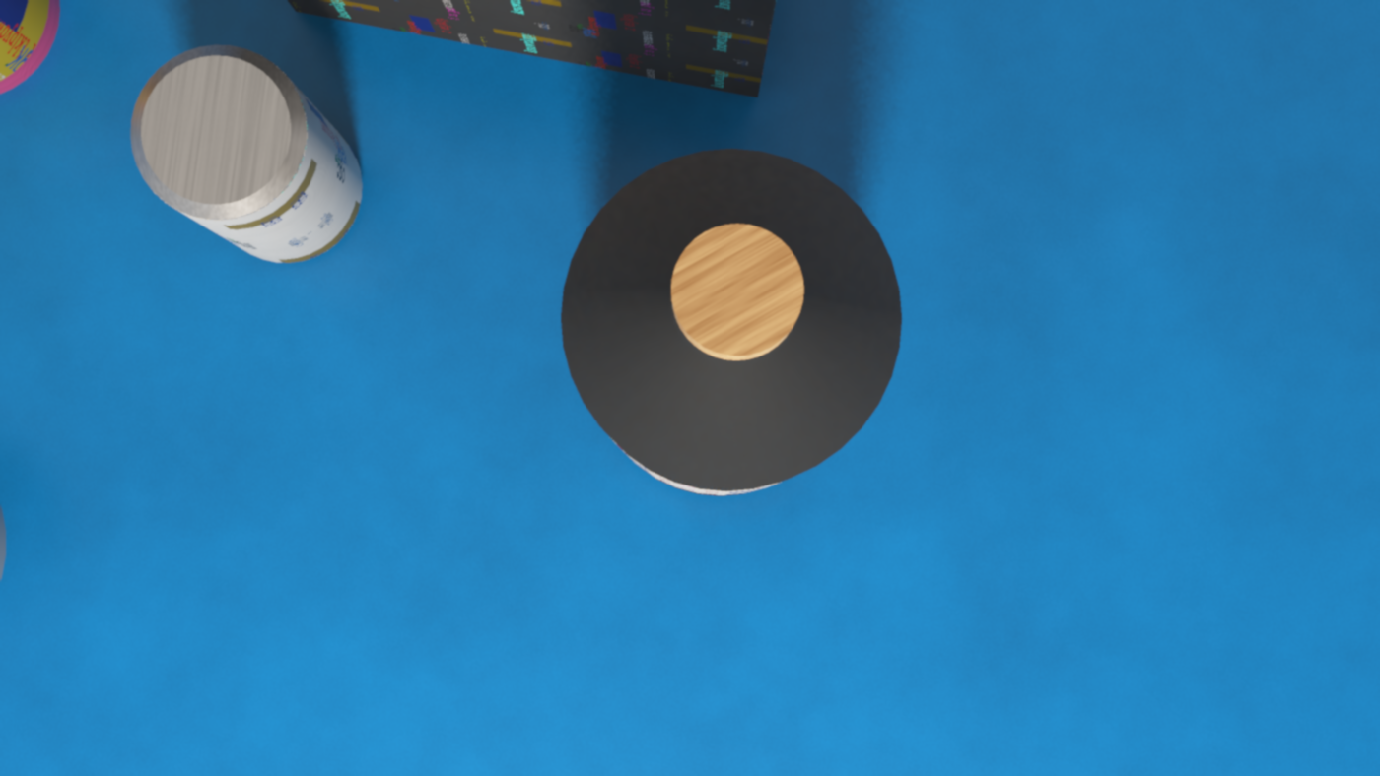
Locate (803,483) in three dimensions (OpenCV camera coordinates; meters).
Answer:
(0.040, 0.033, 0.860)

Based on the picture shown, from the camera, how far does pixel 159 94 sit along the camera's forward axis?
2.402ft

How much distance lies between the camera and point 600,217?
2.062 ft

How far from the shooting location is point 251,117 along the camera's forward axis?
0.73m

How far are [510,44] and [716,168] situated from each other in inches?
9.96

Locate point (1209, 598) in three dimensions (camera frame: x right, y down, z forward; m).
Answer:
(0.182, 0.074, 0.858)

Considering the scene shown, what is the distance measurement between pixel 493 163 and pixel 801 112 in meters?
0.11

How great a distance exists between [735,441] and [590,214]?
0.895 ft

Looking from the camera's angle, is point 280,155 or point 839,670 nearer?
point 280,155

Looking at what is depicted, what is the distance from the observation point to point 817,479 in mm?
860

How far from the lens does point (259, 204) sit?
0.73 metres

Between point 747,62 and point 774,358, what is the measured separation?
24.7cm

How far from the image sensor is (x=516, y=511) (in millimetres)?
860

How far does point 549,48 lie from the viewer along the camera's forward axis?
84.7 cm

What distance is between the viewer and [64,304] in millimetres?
863

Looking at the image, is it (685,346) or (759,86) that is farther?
(759,86)

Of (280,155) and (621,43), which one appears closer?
(280,155)
